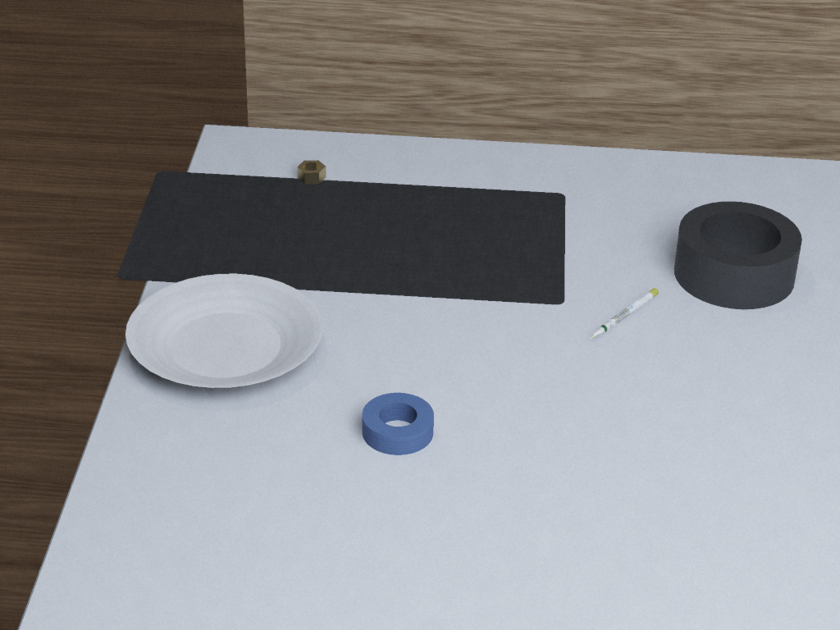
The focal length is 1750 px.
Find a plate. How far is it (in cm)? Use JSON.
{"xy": [224, 330], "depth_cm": 157.9}
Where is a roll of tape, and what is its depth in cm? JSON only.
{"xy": [737, 271], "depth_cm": 160.8}
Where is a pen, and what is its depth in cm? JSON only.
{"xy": [626, 312], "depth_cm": 161.3}
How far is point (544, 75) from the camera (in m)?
2.196
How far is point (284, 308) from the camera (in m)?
1.595
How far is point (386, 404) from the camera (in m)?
1.473
